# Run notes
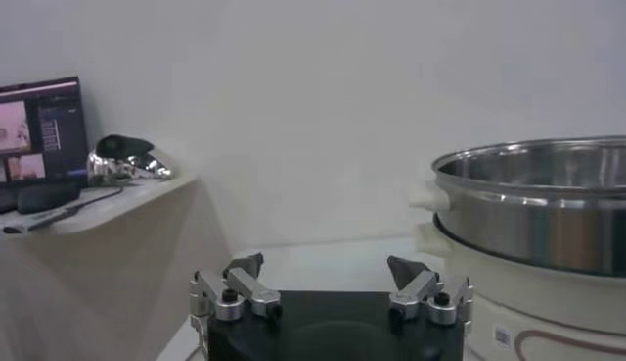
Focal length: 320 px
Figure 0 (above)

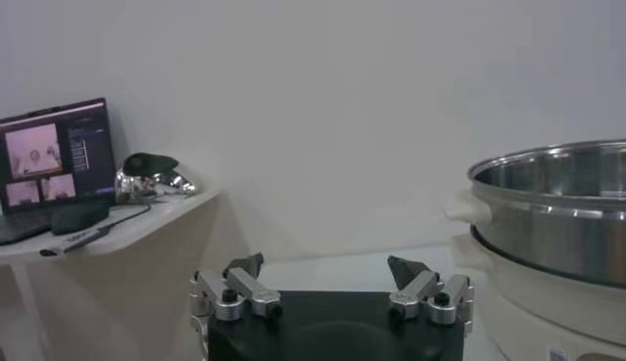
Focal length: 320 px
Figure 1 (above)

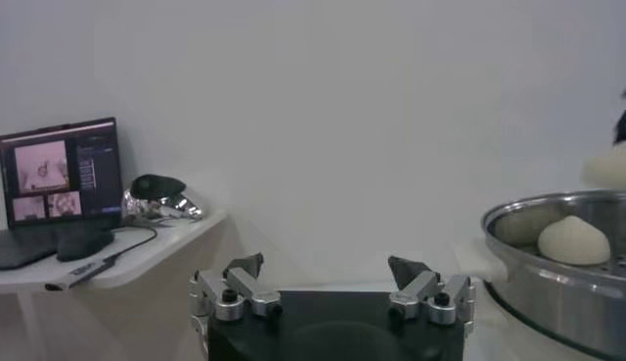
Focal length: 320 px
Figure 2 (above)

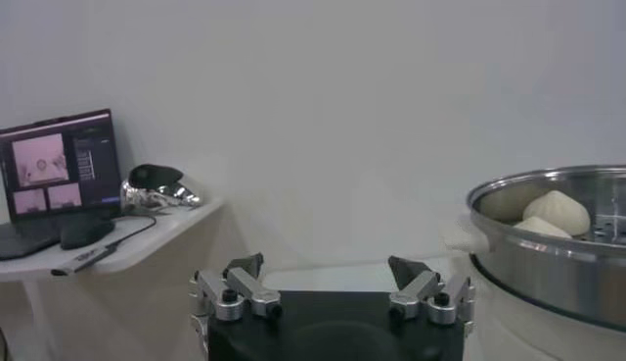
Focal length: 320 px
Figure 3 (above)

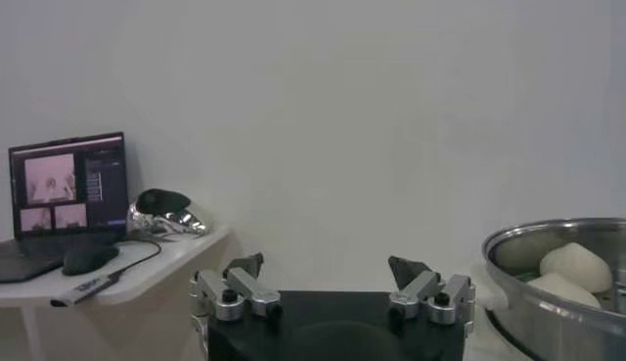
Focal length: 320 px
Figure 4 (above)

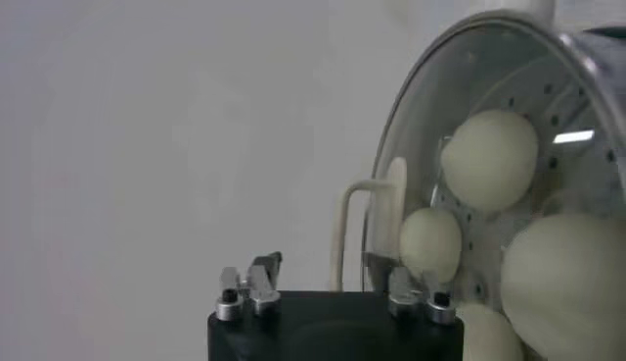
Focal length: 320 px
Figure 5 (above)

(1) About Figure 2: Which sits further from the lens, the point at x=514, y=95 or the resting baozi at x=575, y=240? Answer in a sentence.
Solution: The farther one is the point at x=514, y=95.
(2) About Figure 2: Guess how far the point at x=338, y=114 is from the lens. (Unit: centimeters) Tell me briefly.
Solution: 70.6 centimeters from the camera.
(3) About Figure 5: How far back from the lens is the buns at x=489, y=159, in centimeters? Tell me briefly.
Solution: Roughly 23.7 centimeters from the viewpoint.
